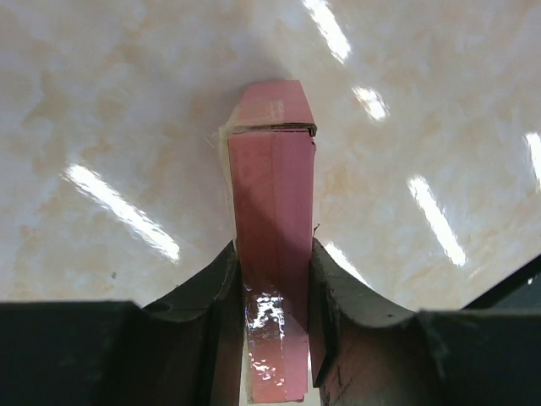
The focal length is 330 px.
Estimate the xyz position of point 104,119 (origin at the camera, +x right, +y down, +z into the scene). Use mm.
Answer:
(-82, -40, 158)

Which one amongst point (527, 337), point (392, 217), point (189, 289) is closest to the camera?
point (527, 337)

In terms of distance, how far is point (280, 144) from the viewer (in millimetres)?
91

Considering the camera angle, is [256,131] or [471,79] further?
[471,79]

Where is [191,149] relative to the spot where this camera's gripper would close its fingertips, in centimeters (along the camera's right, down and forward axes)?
(-4.5, -4.8, 2.4)

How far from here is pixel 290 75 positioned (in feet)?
0.55

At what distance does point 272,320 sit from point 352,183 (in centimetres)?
11.1

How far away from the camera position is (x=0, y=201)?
163mm

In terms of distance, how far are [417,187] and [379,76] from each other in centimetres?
7.8

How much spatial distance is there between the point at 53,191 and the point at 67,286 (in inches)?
2.37

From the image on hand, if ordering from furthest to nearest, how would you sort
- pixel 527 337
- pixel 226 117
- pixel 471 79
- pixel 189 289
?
1. pixel 471 79
2. pixel 226 117
3. pixel 189 289
4. pixel 527 337

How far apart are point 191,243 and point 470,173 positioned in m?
0.19

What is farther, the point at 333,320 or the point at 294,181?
the point at 294,181

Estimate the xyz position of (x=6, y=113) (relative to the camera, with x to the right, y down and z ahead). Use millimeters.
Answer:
(-121, -41, 148)

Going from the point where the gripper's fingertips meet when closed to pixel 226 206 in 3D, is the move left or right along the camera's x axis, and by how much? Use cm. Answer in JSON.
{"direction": "left", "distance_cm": 2.9}

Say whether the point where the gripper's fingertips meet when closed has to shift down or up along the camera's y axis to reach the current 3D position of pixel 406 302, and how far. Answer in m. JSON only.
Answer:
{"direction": "down", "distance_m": 0.060}

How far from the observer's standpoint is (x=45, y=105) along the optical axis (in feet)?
0.49

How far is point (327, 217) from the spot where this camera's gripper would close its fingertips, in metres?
0.07

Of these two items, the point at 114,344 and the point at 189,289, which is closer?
the point at 114,344

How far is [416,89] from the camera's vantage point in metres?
0.19

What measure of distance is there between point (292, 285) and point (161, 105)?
10.9cm

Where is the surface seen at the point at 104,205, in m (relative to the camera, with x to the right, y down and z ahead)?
(-0.091, 0.001, 0.175)

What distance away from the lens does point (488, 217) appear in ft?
0.80

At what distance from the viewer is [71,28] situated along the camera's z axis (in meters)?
0.14

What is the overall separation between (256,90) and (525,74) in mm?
172

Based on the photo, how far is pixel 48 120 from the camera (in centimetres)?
15.3

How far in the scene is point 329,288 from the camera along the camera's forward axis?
88 mm
